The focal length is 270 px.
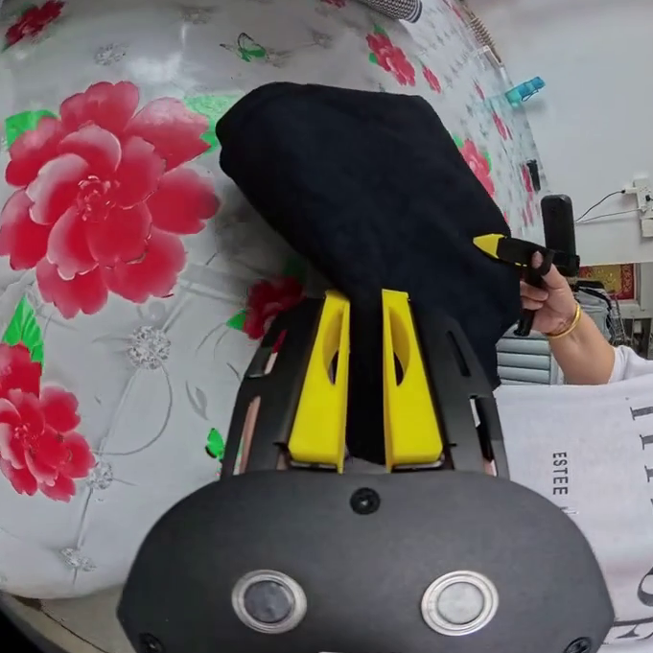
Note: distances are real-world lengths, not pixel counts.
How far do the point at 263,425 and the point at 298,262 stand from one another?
20.5 cm

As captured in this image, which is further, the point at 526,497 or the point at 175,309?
the point at 175,309

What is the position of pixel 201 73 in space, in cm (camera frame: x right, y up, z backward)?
(-13.7, 23.8, -17.7)

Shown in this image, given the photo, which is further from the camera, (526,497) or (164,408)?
(164,408)

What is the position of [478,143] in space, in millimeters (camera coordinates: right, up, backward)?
(404, 499, -547)

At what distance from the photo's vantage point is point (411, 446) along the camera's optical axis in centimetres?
6.5

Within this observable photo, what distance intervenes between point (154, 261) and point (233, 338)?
0.294ft

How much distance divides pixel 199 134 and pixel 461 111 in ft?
2.233

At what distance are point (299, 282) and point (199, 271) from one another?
0.094 metres

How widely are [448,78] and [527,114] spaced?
101.4cm

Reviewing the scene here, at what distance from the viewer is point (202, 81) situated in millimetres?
179

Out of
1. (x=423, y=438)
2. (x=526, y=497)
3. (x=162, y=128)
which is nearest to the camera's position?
(x=526, y=497)

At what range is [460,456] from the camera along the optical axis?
0.197 ft

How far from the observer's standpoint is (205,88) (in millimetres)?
182

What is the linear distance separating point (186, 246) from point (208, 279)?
0.105 ft

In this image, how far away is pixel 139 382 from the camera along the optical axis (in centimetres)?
18.4

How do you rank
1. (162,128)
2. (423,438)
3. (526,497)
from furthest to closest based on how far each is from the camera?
(162,128) > (423,438) > (526,497)

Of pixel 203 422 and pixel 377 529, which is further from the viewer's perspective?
pixel 203 422

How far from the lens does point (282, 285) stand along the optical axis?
0.820 ft

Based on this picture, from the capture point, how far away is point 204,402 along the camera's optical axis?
214 millimetres

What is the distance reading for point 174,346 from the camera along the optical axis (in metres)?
0.199

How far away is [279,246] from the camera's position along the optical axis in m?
0.245

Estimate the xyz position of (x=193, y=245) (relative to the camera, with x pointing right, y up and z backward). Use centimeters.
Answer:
(-11.0, 6.2, -20.2)
